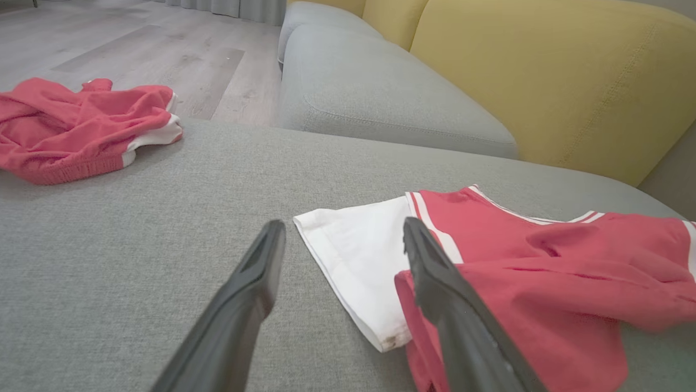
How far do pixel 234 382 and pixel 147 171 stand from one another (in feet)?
0.880

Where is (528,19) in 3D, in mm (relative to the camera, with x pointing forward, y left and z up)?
(845, -501, 493)

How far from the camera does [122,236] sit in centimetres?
20.6

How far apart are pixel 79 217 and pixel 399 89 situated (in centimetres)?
69.0

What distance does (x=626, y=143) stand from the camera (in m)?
0.682

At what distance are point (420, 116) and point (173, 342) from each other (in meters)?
0.638

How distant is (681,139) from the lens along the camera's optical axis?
2.347 ft

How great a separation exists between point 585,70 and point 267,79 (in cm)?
154.1

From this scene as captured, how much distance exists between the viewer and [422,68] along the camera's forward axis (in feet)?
3.507

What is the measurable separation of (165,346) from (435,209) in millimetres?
237

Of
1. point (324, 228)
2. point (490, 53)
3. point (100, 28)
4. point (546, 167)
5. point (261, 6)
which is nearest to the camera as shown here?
point (324, 228)

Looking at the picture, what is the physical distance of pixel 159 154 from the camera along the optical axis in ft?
0.976

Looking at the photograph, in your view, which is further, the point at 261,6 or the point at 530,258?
the point at 261,6

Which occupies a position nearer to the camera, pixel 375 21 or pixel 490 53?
pixel 490 53

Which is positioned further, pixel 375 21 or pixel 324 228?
pixel 375 21

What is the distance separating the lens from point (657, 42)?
22.65 inches

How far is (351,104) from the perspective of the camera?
0.650 metres

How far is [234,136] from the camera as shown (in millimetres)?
370

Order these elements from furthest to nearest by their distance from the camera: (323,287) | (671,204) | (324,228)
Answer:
(671,204) → (324,228) → (323,287)

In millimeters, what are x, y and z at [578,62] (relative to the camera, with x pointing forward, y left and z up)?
(682, -520, 302)

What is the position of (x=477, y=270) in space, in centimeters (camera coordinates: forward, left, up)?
(16.0, -6.8, -3.9)

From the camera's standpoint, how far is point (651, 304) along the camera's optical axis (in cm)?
18.5

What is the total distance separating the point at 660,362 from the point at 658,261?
88 millimetres
